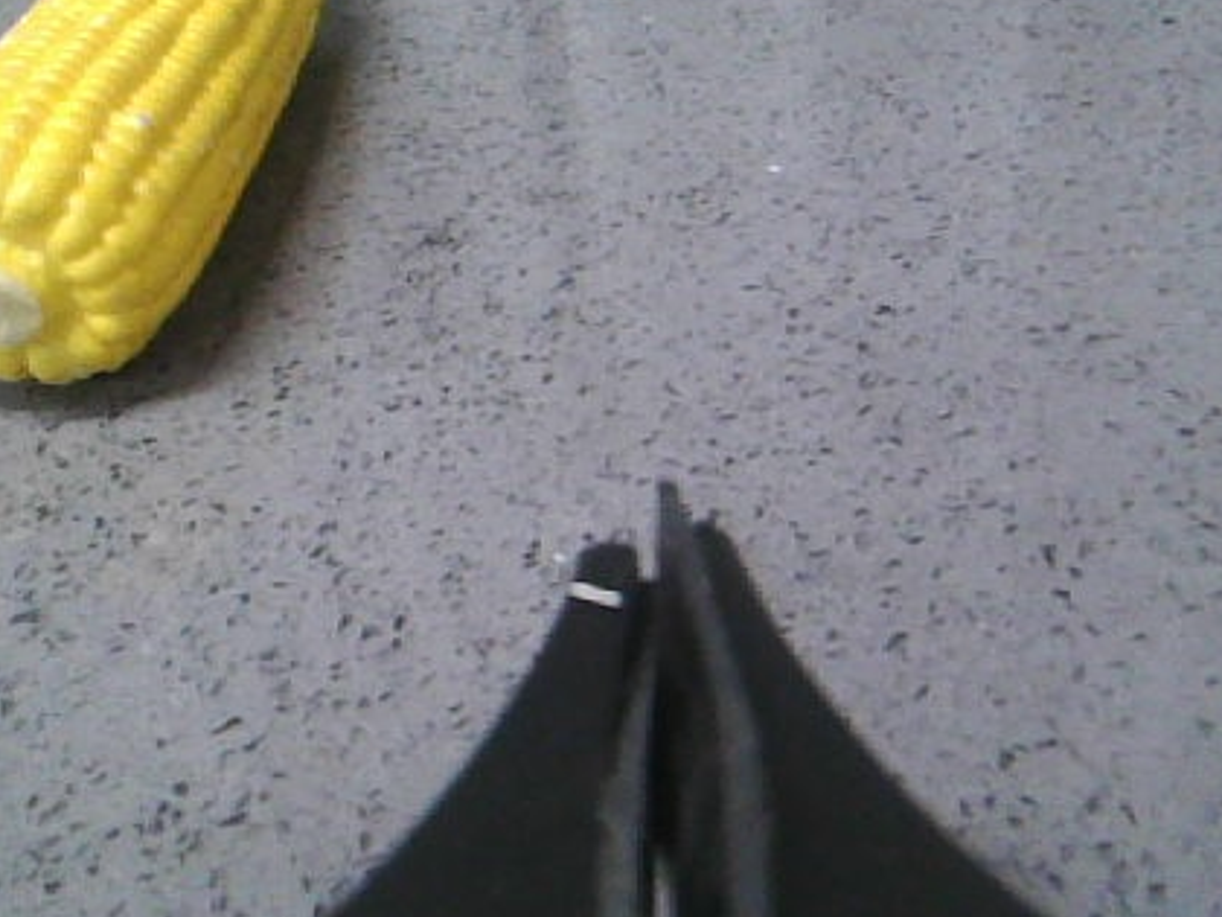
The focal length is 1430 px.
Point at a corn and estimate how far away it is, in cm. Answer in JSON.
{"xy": [53, 202], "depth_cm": 22.1}
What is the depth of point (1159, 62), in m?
0.302
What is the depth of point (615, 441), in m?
0.218
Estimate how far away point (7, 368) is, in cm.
23.1
